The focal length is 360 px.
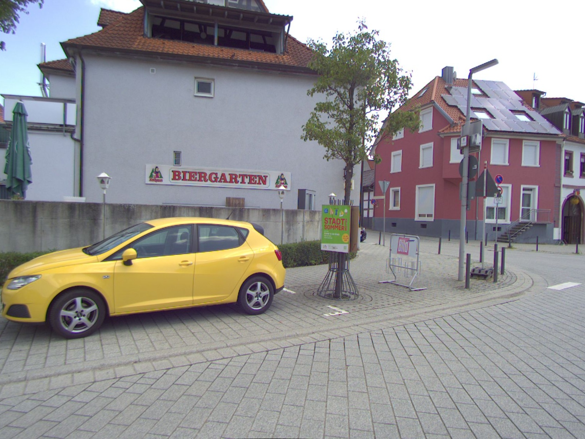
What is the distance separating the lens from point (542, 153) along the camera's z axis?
28.3 meters

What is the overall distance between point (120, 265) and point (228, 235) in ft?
5.16

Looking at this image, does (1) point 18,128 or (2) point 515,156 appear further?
(2) point 515,156

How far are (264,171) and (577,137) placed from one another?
93.6 ft

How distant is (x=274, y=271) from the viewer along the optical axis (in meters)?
5.79

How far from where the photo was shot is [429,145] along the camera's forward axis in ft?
96.4

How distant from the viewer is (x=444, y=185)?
28.0 metres

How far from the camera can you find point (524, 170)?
91.7 ft

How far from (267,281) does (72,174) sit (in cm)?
1171

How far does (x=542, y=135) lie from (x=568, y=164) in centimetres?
447

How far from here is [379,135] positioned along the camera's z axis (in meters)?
6.97

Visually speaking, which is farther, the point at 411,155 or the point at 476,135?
the point at 411,155

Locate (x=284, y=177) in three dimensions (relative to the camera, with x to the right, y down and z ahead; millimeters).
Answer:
(-369, -1747, 15540)

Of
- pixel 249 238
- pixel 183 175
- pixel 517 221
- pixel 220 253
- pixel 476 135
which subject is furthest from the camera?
pixel 517 221

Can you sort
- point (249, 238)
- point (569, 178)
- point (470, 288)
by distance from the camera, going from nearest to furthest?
point (249, 238)
point (470, 288)
point (569, 178)

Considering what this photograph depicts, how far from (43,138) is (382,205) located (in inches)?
1099

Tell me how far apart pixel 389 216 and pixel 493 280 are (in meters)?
24.8

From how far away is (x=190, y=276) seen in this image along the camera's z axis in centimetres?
497

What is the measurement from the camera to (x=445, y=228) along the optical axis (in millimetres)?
27913

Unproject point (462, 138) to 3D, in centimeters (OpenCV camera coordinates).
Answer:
(427, -197, 931)

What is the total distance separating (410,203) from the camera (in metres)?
31.2

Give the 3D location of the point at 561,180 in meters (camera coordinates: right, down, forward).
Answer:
(20.96, -2.95, 29.18)

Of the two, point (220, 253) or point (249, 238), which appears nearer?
point (220, 253)
